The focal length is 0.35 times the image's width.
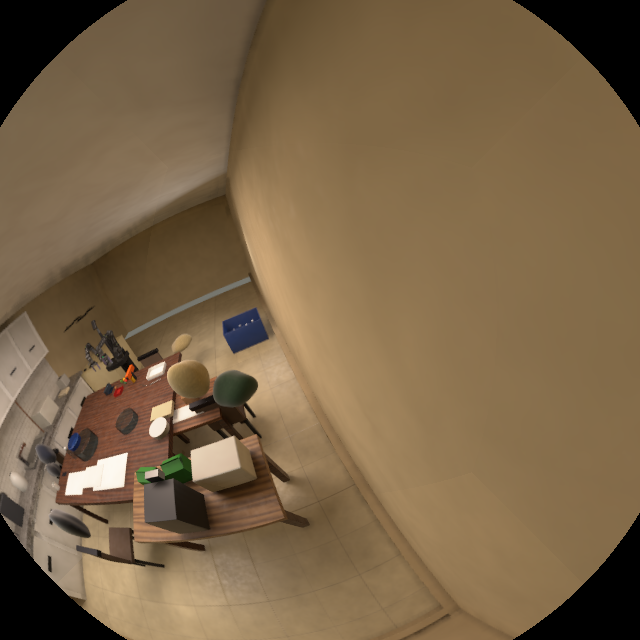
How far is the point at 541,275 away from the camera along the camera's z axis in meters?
0.112

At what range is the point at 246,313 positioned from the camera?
12.827ft

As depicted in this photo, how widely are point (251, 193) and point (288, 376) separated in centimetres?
234.7

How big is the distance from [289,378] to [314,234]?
2.615 m

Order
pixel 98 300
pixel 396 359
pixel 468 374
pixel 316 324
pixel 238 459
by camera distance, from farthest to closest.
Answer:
pixel 98 300 > pixel 238 459 > pixel 316 324 > pixel 396 359 > pixel 468 374

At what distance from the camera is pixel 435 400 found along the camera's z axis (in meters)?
0.320

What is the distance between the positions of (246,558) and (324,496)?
97.6cm

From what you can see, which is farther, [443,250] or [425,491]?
[425,491]

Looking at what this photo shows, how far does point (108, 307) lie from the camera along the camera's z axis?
4.891 metres

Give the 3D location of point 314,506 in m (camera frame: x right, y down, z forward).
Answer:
(-0.048, 1.638, 1.502)

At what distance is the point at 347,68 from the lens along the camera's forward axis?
0.522ft

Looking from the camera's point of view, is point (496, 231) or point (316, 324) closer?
point (496, 231)

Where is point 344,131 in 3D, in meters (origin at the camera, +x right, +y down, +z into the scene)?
(0.036, -0.276, 0.247)

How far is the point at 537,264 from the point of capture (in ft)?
0.371

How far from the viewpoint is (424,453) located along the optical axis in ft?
1.353

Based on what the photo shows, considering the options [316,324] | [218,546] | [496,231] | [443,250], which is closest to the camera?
[496,231]

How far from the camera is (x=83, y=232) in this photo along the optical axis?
52.42 inches

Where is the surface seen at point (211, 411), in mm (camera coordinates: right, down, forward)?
(-961, 811, 1723)

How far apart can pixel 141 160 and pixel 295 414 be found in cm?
274.0

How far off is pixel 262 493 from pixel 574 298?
4.975 feet

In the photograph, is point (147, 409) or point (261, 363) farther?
point (261, 363)

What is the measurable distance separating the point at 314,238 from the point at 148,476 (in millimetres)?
1485

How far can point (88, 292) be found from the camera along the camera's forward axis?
3955 millimetres
